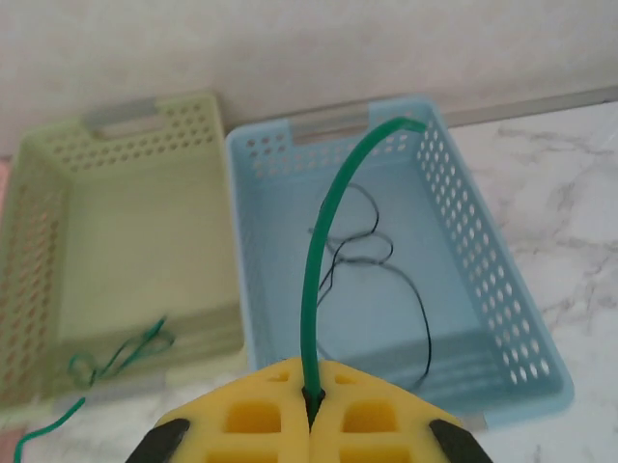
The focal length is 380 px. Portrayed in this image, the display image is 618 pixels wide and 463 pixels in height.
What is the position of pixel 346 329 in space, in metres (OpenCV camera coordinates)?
(0.034, 0.088, 0.352)

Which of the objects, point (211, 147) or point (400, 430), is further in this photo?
point (211, 147)

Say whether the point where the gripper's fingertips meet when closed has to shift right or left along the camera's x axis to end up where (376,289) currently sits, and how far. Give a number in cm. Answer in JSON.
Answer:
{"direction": "right", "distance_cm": 6.4}

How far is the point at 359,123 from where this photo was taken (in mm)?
390

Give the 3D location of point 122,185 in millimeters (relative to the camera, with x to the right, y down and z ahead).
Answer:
(-220, -58, 447)

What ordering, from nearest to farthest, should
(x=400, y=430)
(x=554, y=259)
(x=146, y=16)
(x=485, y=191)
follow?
(x=400, y=430), (x=146, y=16), (x=554, y=259), (x=485, y=191)

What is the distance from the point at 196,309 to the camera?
372 millimetres

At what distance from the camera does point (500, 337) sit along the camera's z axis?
0.314 meters

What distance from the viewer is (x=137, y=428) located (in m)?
0.327

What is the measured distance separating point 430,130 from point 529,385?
0.241m

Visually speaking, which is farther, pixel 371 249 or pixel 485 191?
pixel 485 191

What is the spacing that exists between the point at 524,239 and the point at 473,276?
0.093m

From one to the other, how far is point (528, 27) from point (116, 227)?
0.495 m

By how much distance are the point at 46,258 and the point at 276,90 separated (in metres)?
0.297

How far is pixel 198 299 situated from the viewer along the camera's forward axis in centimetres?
37.6

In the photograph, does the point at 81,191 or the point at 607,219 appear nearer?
the point at 607,219

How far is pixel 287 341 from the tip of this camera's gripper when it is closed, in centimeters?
26.4

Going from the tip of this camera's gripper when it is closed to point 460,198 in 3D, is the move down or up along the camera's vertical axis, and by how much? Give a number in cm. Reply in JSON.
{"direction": "up", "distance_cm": 6.9}

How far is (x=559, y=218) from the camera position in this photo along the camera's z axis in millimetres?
397

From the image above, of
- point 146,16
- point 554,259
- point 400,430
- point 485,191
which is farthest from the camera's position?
point 485,191

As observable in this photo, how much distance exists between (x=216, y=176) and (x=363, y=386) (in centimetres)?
39.9

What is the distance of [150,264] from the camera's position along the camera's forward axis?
1.306ft

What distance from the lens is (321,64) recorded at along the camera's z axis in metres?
0.401

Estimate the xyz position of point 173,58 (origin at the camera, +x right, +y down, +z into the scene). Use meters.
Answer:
(-0.132, -0.171, 0.367)

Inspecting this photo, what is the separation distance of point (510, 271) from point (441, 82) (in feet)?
0.859

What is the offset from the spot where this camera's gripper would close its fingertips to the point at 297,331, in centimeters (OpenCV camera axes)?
(-1.1, 5.4, 26.0)

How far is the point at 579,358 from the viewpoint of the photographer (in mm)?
331
